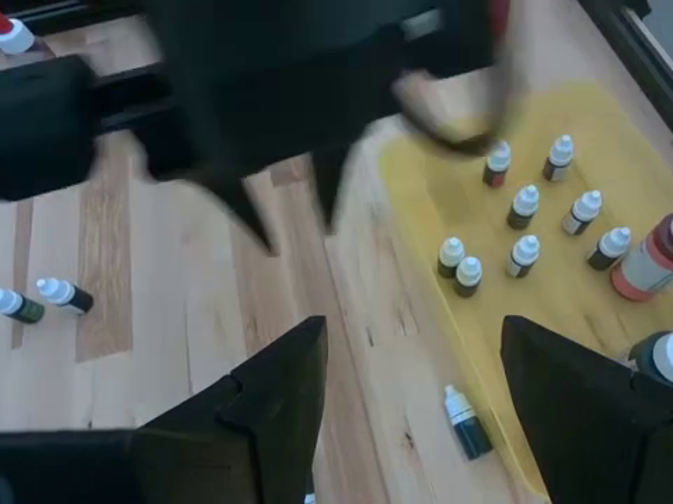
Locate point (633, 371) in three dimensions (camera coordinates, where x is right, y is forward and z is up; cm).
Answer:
(4.9, 7.2, -2.0)

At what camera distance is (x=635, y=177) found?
1.208ft

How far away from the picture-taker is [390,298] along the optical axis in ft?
1.157

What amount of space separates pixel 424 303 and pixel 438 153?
143 mm

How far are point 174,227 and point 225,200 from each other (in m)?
0.235

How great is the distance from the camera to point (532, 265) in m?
0.331

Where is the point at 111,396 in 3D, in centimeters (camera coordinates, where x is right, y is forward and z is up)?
(-16.7, 35.1, -10.8)

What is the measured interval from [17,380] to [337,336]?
0.249 metres

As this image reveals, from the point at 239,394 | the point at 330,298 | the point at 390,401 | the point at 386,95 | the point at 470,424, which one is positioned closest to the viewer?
the point at 239,394

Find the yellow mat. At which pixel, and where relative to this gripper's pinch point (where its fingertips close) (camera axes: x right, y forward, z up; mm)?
(539,156), offset (160, 283, 104)

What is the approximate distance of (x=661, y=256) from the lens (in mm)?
273

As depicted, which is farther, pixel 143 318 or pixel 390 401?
pixel 143 318

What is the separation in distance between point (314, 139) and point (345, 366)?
0.240 m

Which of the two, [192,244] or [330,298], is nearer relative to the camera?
[330,298]

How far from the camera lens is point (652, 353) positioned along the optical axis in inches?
9.43

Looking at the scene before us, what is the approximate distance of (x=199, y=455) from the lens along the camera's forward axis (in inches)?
1.84

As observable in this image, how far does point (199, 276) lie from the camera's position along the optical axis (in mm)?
385

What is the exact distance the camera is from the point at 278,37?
0.106m
